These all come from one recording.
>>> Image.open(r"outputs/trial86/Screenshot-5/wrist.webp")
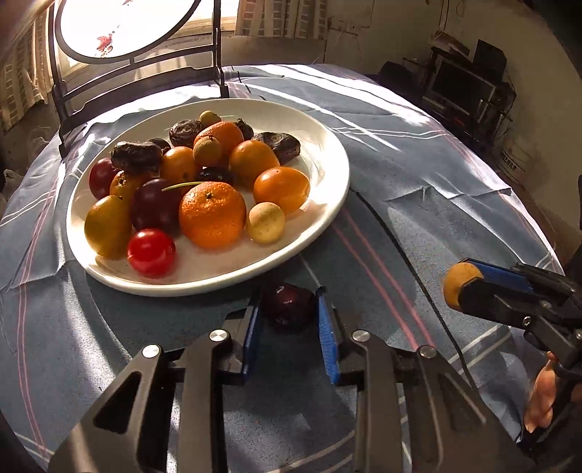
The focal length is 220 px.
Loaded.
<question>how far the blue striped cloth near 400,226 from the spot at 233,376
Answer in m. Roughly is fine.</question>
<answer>0.16 meters.</answer>
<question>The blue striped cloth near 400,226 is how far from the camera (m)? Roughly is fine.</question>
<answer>0.16 meters.</answer>
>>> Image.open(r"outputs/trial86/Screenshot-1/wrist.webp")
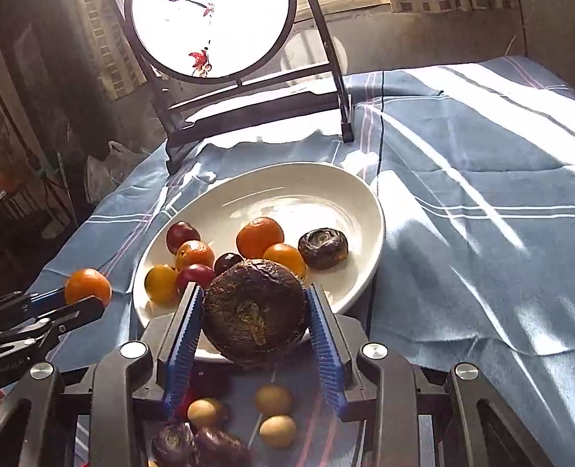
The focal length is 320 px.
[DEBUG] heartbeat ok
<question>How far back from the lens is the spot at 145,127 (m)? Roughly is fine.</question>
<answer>1.25 meters.</answer>
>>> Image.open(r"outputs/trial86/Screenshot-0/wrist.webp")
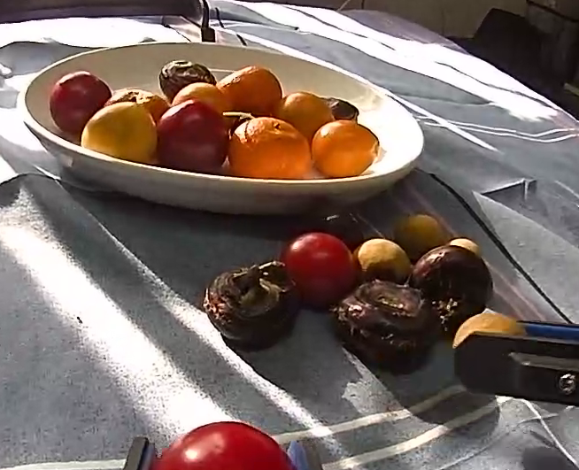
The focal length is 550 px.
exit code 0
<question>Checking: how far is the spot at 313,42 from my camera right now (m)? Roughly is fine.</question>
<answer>0.69 meters.</answer>
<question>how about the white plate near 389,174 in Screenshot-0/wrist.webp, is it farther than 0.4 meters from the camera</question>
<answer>Nope.</answer>
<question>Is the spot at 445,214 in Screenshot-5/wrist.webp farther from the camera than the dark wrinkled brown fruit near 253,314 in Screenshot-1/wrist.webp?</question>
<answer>Yep.</answer>
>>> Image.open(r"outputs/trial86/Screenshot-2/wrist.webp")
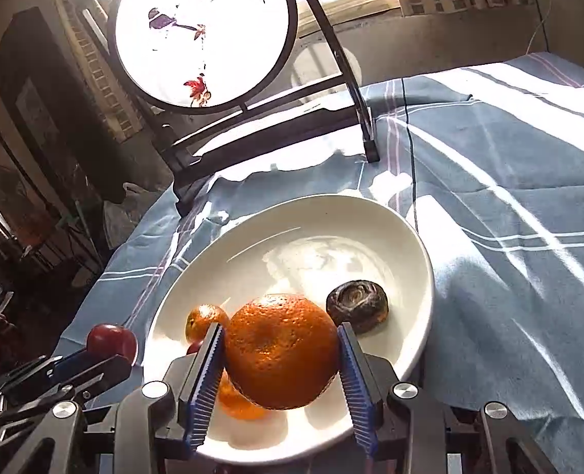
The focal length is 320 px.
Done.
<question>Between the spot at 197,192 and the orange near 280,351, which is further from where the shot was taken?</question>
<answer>The spot at 197,192.</answer>
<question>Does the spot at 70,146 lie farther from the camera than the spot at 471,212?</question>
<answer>Yep.</answer>
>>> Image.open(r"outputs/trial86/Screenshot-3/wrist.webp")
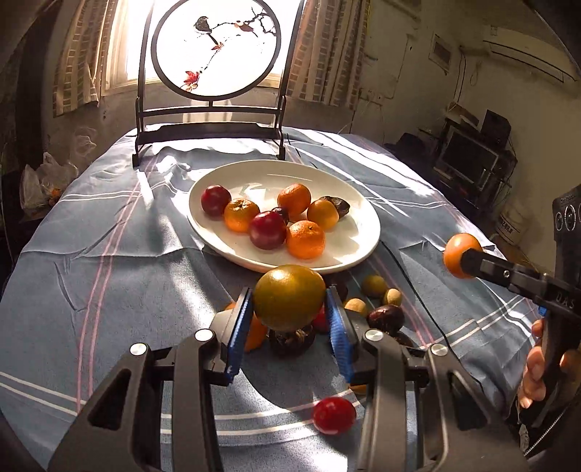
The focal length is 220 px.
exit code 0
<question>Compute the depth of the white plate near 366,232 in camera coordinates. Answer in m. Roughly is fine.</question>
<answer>0.28 meters.</answer>
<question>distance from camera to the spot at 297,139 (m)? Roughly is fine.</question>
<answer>0.65 meters.</answer>
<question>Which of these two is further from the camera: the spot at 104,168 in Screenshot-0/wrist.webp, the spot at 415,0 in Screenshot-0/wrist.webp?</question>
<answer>The spot at 415,0 in Screenshot-0/wrist.webp.</answer>
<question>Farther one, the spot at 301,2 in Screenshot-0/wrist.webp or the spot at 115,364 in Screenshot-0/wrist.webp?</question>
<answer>The spot at 301,2 in Screenshot-0/wrist.webp.</answer>
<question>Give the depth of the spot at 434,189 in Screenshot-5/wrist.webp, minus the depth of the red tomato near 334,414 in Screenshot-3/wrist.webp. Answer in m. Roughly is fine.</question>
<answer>0.08 meters.</answer>
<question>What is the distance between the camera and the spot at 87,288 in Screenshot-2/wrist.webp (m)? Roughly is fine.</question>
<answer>2.09 meters.</answer>
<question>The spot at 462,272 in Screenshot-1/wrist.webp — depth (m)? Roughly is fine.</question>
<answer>0.23 meters.</answer>
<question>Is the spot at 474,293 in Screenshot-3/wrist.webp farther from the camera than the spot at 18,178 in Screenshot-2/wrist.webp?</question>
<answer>Nope.</answer>
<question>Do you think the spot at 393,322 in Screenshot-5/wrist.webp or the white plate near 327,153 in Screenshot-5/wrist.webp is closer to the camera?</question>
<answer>The spot at 393,322 in Screenshot-5/wrist.webp.</answer>
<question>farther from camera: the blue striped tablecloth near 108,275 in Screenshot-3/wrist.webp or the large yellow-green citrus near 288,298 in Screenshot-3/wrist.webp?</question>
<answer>The blue striped tablecloth.</answer>
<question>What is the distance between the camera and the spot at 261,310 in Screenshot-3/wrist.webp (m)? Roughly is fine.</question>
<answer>0.11 meters.</answer>
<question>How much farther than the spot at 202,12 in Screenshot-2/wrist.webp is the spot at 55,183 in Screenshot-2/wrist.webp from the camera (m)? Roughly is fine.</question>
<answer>1.18 meters.</answer>
